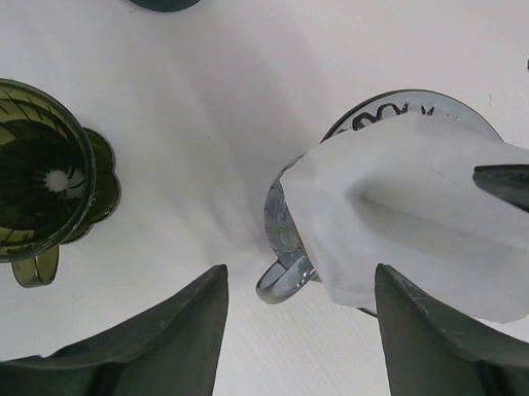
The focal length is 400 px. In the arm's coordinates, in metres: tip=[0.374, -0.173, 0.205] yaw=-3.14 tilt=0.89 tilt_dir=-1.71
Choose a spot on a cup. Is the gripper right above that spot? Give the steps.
Cup: pixel (38, 196)
Where the gripper would land: (266, 247)
Gap right in the picture ≈ -0.171 m
Gap up in the picture ≈ 0.041 m
Picture right, in the arm's axes = (cos(yaw), sin(yaw)) = (cos(-3.14), sin(-3.14)) = (-1.000, -0.002)
Picture up, in the arm's axes = (-sin(yaw), cos(yaw)) = (0.002, -1.000)
Move = gap right × picture right + gap up × picture up = -0.171 × (-1.000, -0.002) + 0.041 × (0.002, -1.000) = (0.171, -0.041) m
Target = tip + move = (0.374, -0.173) + (0.171, -0.041) = (0.545, -0.214) m
Length of the move = √(0.171² + (-0.041)²) = 0.176 m
Lined up (within 0.02 m)? 0.176 ≥ 0.02, so no
